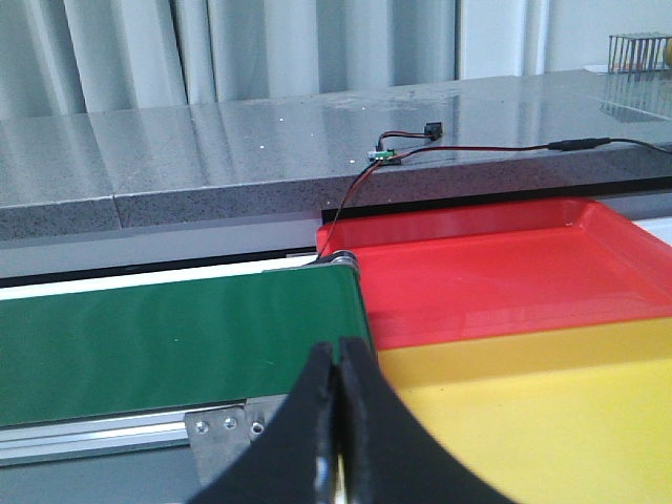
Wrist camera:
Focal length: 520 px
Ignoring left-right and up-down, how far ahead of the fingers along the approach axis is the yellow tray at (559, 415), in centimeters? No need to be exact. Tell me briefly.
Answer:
The yellow tray at (559, 415): 19 cm.
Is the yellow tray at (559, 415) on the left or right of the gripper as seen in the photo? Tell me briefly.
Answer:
That's right.
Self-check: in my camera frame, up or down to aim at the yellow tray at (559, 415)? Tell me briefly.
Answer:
Down, in the camera frame.
